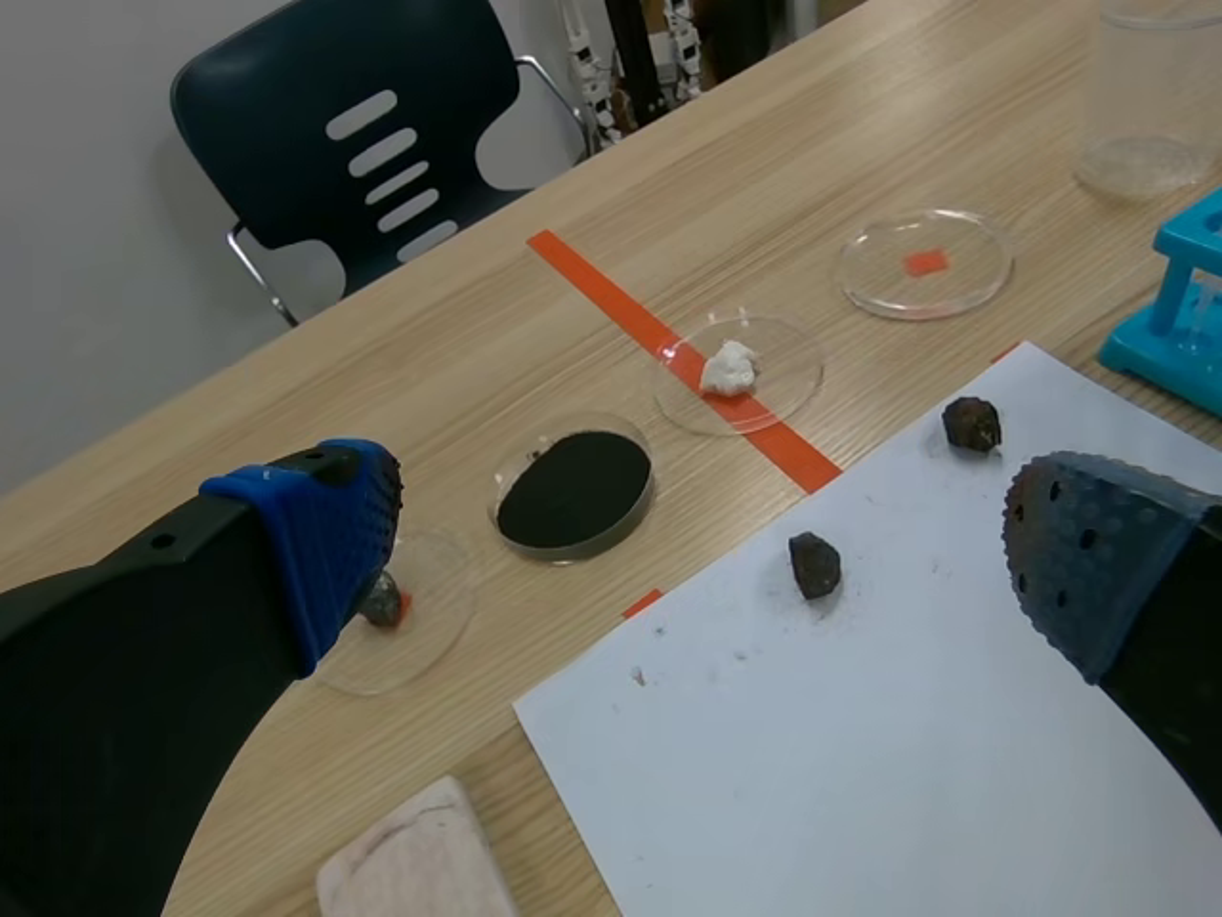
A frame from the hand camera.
* **the small dark rock seen at <816, 562> est. width (metres):** 0.02
* **the paper z distance from camera (metres):** 0.27
* **d(the small dark rock seen at <816, 562>, the paper seen at <888, 755>) (metres):** 0.08
